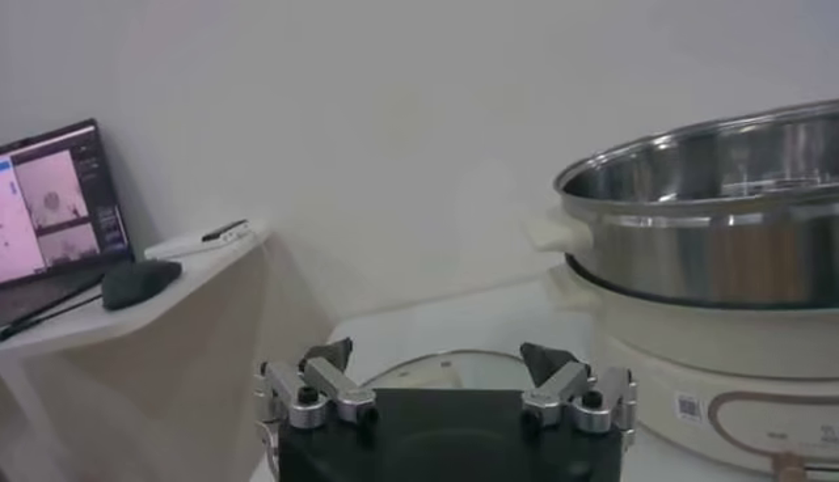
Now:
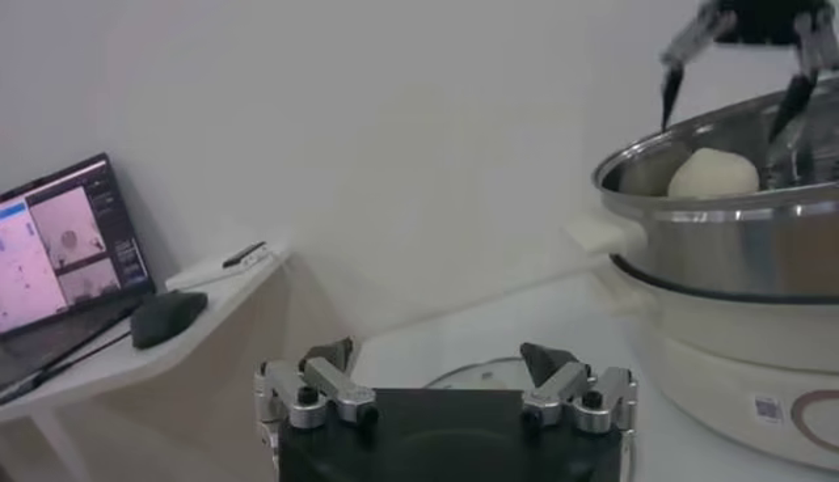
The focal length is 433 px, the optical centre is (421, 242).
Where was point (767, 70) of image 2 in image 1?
[740, 95]
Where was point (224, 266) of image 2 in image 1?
[203, 240]
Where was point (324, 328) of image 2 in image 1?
[298, 309]
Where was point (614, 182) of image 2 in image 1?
[574, 187]
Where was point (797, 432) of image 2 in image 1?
[713, 430]
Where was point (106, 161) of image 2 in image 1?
[95, 127]
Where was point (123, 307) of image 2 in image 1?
[101, 272]
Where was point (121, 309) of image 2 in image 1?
[98, 274]
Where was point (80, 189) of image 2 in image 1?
[66, 152]
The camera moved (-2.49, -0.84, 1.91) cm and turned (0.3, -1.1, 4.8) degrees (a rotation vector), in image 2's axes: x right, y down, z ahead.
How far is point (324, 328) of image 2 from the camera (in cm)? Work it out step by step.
Same point in image 1: (298, 309)
Lens distortion: small
Without the rotation = (298, 309) rotated by (-0.3, 1.1, -4.8) degrees = (313, 321)
Shift in x = 313 - 324 = -11 px
Pixels from centre = 313 - 421 = -108 px
Depth = (focal length * move right - pixels from centre * move ahead) / shift = (433 * (-2.49) - (-108) * 1.91) / (-11) = (-1078.17 - (-206.28)) / (-11) = -871.89 / (-11) = 79.3 cm
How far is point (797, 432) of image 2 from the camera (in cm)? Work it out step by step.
Same point in image 1: (713, 430)
Lens distortion: small
Without the rotation = (713, 430) rotated by (-0.3, 1.1, -4.8) degrees = (741, 409)
Shift in x = 741 - 797 = -56 px
Pixels from centre = 741 - 421 = 320 px
Depth = (focal length * move right - pixels from centre * move ahead) / shift = (433 * (-2.49) - 320 * 1.91) / (-56) = (-1078.17 - 611.2) / (-56) = -1689.37 / (-56) = 30.2 cm
